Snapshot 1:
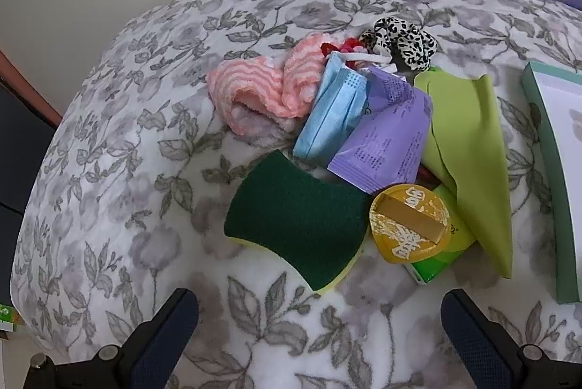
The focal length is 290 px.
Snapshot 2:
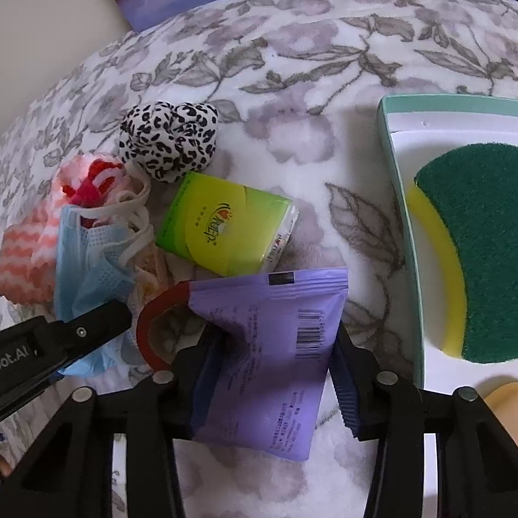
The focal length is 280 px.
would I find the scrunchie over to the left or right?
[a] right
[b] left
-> b
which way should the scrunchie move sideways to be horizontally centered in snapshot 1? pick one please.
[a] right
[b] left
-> b
